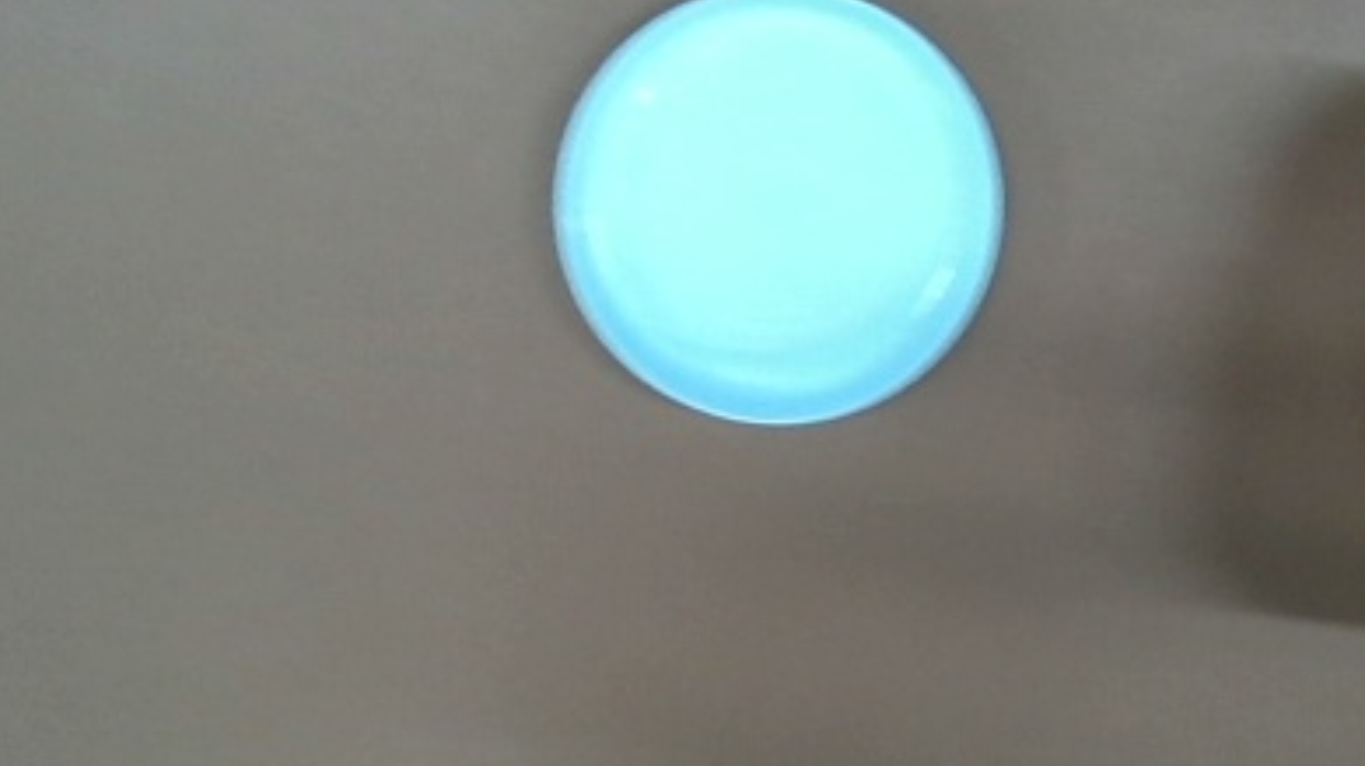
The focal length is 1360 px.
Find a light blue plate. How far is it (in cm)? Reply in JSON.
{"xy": [775, 183], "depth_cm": 58.6}
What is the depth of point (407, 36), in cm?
56.9
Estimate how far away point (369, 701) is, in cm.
61.7
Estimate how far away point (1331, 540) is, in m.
0.64
